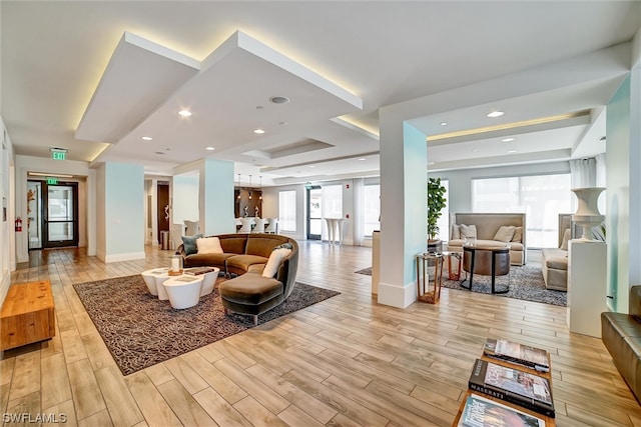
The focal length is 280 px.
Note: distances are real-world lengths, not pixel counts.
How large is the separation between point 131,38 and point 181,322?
2.95m

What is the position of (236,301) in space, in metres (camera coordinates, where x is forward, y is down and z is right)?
(3.34, 1.05, -0.99)

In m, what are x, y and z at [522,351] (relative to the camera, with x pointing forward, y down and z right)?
(1.84, 0.90, 1.32)

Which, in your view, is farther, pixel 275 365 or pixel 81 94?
pixel 81 94

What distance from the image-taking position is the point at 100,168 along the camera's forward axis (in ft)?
26.3

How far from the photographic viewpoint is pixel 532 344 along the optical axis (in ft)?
9.29

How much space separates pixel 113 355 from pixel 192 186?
864 cm

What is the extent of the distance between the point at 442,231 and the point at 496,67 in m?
6.74

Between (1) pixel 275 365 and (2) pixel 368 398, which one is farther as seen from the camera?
(1) pixel 275 365

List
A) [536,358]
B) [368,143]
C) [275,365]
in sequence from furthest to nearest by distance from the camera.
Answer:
[368,143] → [275,365] → [536,358]

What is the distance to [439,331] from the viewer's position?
3.13 metres

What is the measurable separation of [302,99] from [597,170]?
6.74 metres

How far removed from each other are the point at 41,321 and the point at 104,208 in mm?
5896

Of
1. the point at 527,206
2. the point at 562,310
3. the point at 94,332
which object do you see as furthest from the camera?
the point at 527,206

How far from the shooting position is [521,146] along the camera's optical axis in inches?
230

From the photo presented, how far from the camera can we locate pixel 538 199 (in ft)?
23.8

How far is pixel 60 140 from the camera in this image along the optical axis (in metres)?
5.83

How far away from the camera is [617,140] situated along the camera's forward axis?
2.82 metres

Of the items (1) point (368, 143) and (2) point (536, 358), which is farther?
(1) point (368, 143)

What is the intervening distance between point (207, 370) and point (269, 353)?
553mm

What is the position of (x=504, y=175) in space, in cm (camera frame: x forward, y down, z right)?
(761, -103, 497)

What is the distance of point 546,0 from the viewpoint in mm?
2018

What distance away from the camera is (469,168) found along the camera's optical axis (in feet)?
26.2
